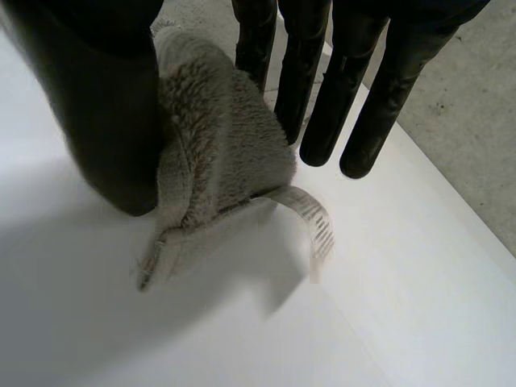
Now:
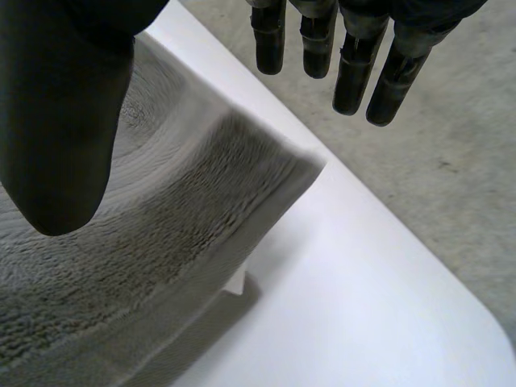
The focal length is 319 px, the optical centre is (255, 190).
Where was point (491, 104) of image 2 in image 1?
out of view
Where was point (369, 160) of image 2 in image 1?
[465, 171]
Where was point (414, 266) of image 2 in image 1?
[503, 265]
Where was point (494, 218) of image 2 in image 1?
out of view
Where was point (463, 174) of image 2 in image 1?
out of view
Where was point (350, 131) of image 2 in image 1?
[450, 143]
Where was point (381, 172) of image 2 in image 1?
[475, 182]
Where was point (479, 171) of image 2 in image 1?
out of view
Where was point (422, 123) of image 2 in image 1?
out of view
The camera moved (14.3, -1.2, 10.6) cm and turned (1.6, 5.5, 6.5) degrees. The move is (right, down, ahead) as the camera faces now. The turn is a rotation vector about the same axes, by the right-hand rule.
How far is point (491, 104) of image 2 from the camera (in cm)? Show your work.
Same point in image 1: out of view, so can't triangulate
Depth by eye ≈ 42.7 cm
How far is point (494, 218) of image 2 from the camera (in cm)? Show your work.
Same point in image 1: out of view, so can't triangulate
Depth by eye ≈ 45.5 cm
